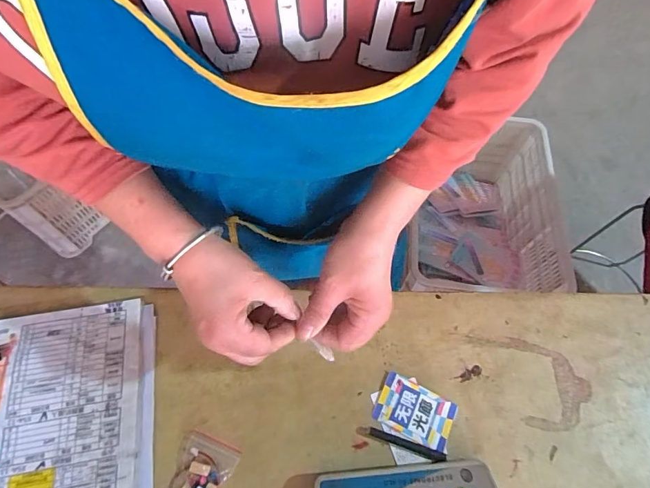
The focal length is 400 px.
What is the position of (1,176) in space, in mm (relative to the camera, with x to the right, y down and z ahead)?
(-1052, -220, 1313)

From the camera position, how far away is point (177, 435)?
456 mm

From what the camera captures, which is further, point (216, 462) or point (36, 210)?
point (36, 210)

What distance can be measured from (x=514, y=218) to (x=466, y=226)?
206mm

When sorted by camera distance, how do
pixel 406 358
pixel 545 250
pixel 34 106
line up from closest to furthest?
pixel 34 106, pixel 406 358, pixel 545 250

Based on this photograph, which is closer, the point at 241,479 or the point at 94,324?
the point at 241,479

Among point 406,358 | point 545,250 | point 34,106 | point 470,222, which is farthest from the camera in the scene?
point 470,222

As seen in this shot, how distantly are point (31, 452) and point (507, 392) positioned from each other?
55.2cm

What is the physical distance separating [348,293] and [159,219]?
0.546ft

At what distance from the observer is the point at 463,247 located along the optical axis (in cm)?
126.2

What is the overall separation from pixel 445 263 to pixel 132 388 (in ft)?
3.21

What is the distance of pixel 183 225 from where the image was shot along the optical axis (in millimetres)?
322

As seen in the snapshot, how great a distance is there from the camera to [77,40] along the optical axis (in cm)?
17.3

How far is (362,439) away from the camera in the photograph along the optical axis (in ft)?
1.50

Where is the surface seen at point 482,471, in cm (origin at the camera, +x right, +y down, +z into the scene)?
(16.7, 24.0, 41.6)

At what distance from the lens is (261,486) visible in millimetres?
434

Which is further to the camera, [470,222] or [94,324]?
[470,222]

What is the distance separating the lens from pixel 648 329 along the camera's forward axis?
0.53 meters

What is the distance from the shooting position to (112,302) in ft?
1.72

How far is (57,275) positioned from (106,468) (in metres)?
1.13

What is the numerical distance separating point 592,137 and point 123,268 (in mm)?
2002

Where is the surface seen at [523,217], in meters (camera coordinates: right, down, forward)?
(0.669, -0.088, 1.315)

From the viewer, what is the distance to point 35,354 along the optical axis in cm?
49.0
